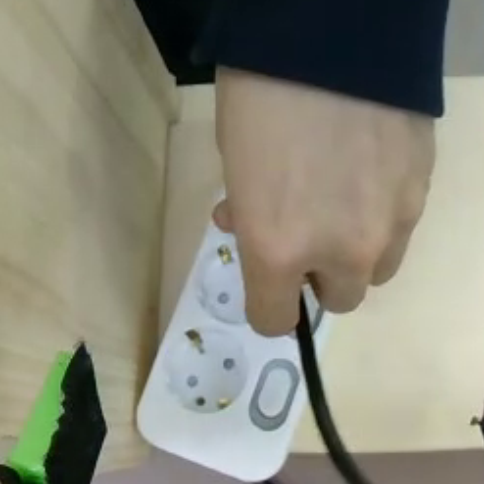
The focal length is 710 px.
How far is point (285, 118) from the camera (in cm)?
22.3
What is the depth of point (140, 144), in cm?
33.0
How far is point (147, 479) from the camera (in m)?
0.374
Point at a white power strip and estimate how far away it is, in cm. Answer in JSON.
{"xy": [220, 408], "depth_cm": 29.5}
